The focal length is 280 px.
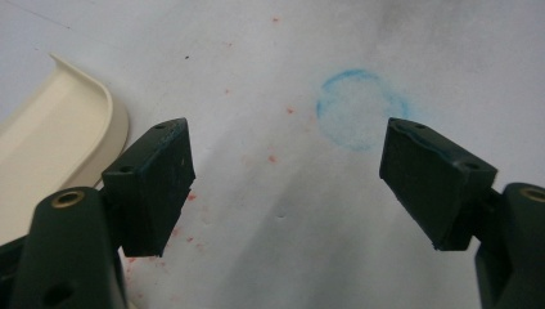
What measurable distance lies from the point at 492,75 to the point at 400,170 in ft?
0.321

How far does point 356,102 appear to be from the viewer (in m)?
0.148

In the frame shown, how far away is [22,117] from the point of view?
0.615 ft

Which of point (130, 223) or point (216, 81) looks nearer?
point (130, 223)

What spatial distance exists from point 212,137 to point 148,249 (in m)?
0.084

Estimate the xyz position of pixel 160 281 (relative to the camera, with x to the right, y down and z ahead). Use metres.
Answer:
(-0.053, 0.059, 0.130)

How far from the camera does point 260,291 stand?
0.393 ft

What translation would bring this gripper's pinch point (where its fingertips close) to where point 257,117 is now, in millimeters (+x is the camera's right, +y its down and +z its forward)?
(-13, -16, 48)

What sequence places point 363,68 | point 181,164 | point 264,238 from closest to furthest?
point 181,164 → point 264,238 → point 363,68

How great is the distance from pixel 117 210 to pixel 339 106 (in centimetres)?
11.4

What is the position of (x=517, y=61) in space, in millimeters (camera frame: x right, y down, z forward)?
(123, -47, 140)

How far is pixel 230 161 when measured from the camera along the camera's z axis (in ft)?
0.485

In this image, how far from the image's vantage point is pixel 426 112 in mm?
138

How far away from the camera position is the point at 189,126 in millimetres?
162

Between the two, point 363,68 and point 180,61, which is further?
point 180,61

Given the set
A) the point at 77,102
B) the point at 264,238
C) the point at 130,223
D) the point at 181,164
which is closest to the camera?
the point at 130,223

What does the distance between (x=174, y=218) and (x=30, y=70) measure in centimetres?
21.2

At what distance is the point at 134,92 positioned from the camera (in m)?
0.182

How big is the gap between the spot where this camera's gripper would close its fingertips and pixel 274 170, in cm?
3.6

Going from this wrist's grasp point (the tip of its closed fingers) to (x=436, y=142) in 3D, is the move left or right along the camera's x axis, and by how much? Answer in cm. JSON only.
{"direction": "right", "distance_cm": 4.0}

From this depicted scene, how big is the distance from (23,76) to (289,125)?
0.213 metres

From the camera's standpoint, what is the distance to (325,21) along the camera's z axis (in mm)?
174

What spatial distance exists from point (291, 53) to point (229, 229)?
109 mm

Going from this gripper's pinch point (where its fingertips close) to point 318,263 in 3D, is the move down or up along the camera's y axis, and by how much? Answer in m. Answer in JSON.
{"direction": "down", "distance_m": 0.051}

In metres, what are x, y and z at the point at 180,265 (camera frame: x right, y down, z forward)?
(-0.043, 0.052, 0.131)

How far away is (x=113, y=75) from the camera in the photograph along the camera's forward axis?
19.2 centimetres

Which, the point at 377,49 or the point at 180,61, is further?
the point at 180,61
